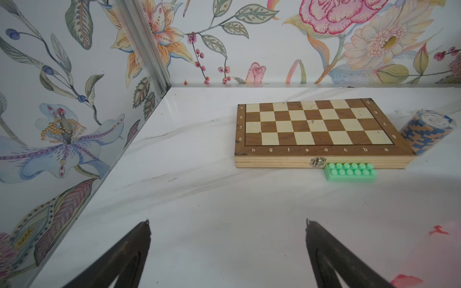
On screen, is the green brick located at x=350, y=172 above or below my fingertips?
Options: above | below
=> above
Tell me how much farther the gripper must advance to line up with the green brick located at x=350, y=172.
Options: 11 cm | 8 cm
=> 11 cm
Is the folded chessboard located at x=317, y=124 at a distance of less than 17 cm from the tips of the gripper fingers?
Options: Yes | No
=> No
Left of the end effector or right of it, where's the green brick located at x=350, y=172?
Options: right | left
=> right
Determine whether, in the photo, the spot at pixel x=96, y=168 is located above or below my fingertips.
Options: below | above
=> above
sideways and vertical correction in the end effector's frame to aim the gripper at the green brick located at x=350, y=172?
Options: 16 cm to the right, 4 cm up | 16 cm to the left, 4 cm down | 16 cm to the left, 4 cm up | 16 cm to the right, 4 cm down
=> 16 cm to the right, 4 cm down
